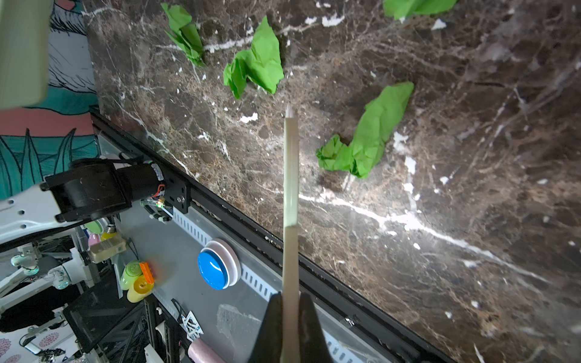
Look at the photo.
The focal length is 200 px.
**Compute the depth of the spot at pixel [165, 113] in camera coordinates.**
~364 millimeters

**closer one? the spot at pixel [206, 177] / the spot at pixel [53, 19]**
the spot at pixel [206, 177]

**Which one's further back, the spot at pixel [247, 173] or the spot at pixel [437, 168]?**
the spot at pixel [247, 173]

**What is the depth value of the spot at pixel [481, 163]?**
~160 millimeters

